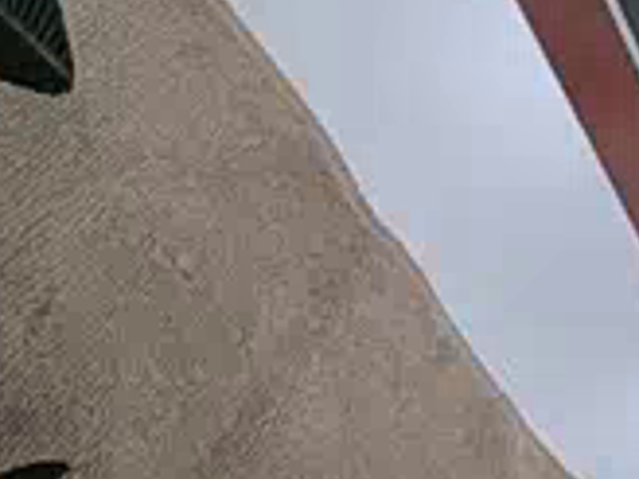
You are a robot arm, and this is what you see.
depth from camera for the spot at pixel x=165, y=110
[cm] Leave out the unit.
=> 25.0
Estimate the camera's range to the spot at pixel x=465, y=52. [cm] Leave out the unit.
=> 38.6
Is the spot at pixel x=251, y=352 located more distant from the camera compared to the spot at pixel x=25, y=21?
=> yep
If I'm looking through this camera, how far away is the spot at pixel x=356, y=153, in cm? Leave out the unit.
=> 31.1
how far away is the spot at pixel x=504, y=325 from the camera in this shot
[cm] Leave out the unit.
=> 35.9
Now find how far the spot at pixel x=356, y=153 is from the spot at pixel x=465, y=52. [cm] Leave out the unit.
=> 10.7
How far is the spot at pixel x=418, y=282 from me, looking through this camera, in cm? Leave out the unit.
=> 31.9
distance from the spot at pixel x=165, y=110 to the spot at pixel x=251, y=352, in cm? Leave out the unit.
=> 7.4
